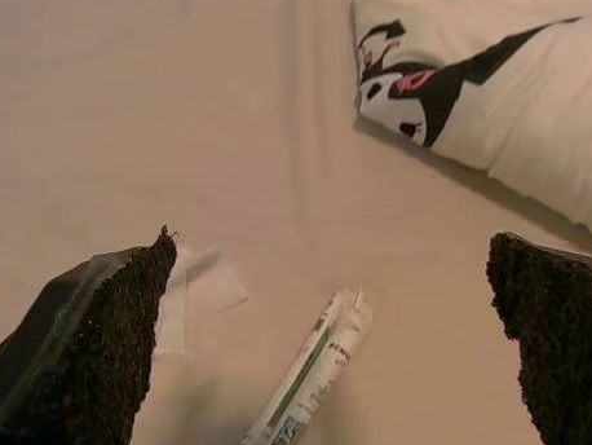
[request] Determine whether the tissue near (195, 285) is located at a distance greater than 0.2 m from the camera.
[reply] yep
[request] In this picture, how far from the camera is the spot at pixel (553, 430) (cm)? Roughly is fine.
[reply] about 8 cm
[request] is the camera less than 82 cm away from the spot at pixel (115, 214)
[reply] yep
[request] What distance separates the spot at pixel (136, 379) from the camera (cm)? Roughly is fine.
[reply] about 9 cm
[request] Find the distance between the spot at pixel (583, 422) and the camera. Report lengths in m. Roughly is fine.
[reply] about 0.08 m
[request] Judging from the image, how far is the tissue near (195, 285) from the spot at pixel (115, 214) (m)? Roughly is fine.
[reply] about 0.09 m
